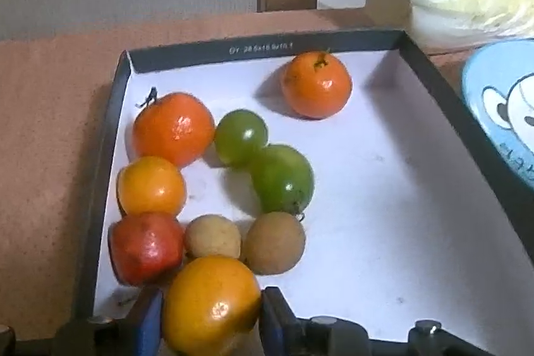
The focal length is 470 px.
(1) To drag the orange tangerine seen at (173, 128) across to the yellow-orange fruit seen at (210, 306), does it go up or down in the image?
Solution: down
(2) Vertically in the frame, which direction is the smaller orange fruit seen at (150, 186) from the orange tangerine seen at (173, 128): down or up?
Solution: down
(3) Which way along the image's horizontal axis does the black-walled tray seen at (100, 196) need to go to meet the lone tangerine seen at (317, 84)? Reply with left or right.
Solution: right
(4) quick one: does the smaller orange fruit seen at (150, 186) move right or left to get to the lone tangerine seen at (317, 84)?
Solution: right
(5) If you start at the smaller orange fruit seen at (150, 186) and move toward the lone tangerine seen at (317, 84) in the picture, do you go down or up?
Solution: up
(6) In the image, should the red fruit seen at (147, 248) move up or down to reach the orange tangerine seen at (173, 128)?
Solution: up
(7) Vertically in the frame, which direction is the black-walled tray seen at (100, 196) from the orange tangerine seen at (173, 128): down or up?
Solution: down
